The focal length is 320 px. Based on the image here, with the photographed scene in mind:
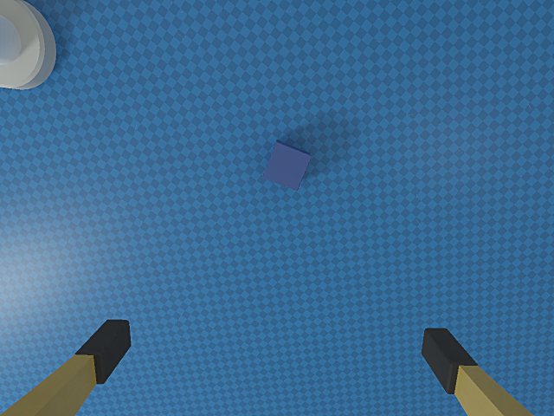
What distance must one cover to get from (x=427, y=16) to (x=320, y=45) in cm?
11.0

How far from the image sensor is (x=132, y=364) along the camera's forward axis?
439 mm

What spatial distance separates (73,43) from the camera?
339mm

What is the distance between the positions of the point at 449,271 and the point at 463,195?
0.314 feet

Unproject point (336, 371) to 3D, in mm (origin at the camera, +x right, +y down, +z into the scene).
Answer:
(80, 220, 435)

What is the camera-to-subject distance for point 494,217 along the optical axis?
1.239ft

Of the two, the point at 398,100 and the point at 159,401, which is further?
the point at 159,401

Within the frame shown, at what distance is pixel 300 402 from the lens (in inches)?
17.69

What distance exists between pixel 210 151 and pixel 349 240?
0.633ft

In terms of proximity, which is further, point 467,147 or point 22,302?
point 22,302

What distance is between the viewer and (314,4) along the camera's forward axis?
1.069 ft

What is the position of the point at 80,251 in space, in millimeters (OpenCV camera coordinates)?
(-242, 54, 398)

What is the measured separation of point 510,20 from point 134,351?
582 mm

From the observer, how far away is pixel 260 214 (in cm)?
38.2

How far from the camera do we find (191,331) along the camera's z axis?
424mm

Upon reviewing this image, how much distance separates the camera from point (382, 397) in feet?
1.46
